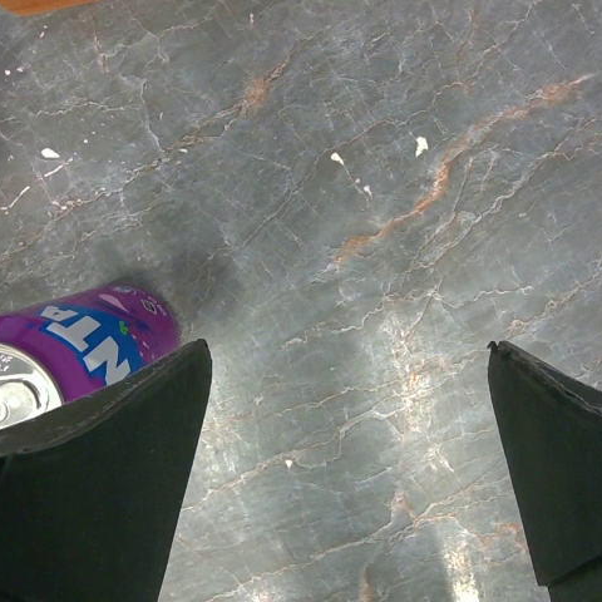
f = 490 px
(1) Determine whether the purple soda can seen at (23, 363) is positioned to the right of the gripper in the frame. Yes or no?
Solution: No
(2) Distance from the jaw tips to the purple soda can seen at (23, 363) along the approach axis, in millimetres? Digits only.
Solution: 13
